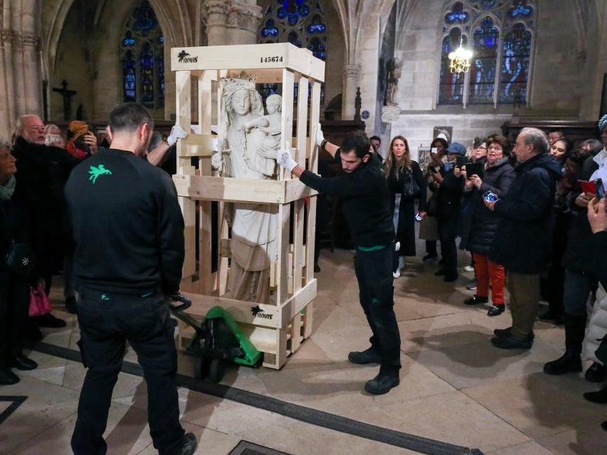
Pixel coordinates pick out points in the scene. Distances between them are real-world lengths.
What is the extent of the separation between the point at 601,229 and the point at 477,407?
65.1 inches

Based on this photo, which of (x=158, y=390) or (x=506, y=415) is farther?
(x=506, y=415)

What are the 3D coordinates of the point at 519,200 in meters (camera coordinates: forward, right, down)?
(3.98, 1.80, -0.23)

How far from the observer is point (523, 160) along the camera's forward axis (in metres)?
4.02

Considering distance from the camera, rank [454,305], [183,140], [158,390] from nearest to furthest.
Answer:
1. [158,390]
2. [183,140]
3. [454,305]

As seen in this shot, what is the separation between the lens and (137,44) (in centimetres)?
1766

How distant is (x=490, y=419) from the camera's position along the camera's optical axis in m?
3.13

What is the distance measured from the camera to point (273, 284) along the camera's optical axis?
408 centimetres

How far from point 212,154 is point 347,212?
123 centimetres

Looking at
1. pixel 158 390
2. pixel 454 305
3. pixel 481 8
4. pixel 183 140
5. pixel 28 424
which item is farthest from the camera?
pixel 481 8

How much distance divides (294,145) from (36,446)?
2873 mm

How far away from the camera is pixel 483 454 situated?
2726 mm

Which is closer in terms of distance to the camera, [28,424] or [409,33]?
[28,424]

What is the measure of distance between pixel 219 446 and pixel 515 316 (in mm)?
2872

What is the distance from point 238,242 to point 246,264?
0.19 metres

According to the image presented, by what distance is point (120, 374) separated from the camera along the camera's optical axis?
3552 millimetres

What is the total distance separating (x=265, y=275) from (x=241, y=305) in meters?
0.35

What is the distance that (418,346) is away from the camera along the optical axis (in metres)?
4.26

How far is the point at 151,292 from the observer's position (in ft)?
7.60

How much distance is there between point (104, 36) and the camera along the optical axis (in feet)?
57.8

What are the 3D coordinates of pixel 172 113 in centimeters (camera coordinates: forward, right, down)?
(1488, -414, -359)

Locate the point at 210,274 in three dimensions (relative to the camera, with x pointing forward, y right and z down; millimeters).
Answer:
(4168, -818, 417)

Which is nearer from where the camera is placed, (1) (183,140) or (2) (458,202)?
(1) (183,140)
